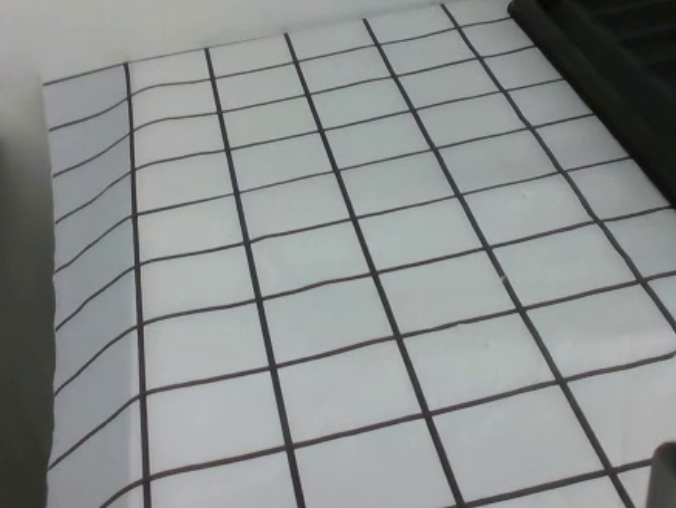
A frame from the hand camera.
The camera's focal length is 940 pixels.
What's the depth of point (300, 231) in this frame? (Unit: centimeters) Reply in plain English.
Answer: Maybe 41.5 centimeters.
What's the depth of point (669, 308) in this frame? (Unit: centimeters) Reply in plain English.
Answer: Maybe 35.7 centimeters.
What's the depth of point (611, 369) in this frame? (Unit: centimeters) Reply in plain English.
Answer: Maybe 33.5 centimeters.
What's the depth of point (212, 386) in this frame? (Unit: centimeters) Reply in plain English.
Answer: Maybe 34.9 centimeters.
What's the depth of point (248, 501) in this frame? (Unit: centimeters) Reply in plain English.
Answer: Maybe 30.8 centimeters.
